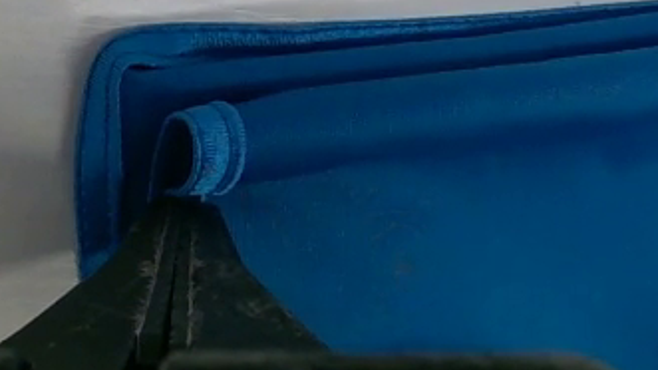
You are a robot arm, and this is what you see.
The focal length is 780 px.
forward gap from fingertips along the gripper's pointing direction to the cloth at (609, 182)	33mm
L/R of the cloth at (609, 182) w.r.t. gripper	Right
